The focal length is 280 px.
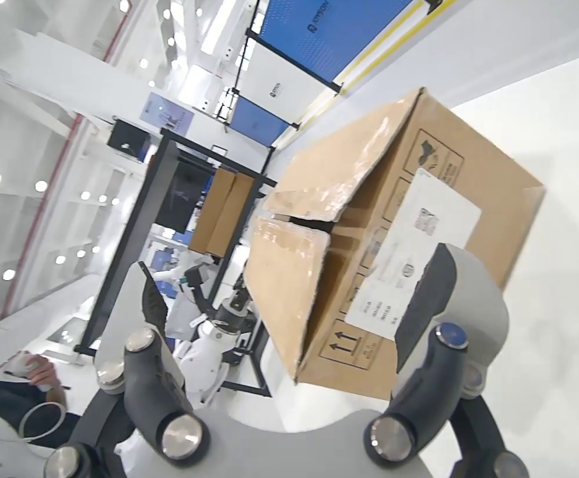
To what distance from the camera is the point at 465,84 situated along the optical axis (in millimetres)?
1306

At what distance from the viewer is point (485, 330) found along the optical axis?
76 mm

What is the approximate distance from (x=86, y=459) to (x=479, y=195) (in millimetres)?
276

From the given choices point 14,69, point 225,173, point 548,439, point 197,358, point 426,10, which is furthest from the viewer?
point 14,69

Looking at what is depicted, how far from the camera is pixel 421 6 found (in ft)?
6.16

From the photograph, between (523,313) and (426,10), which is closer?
(523,313)

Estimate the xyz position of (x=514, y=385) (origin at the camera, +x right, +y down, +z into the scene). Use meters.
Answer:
(0.184, 0.121, 0.220)

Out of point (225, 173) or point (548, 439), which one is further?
point (225, 173)

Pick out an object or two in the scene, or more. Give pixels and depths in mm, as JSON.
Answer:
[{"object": "box", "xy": [398, 160], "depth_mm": 205}]

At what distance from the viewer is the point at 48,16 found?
3419 mm

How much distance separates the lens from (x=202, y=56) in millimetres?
5112

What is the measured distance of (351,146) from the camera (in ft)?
0.88

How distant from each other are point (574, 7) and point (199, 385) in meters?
1.70

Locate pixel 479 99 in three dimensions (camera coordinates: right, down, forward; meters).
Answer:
(0.254, -0.185, 0.355)

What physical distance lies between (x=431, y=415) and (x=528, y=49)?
5.131ft

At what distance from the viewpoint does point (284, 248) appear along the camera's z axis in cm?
31.9

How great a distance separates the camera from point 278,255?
33.3cm

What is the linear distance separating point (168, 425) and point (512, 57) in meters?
1.64
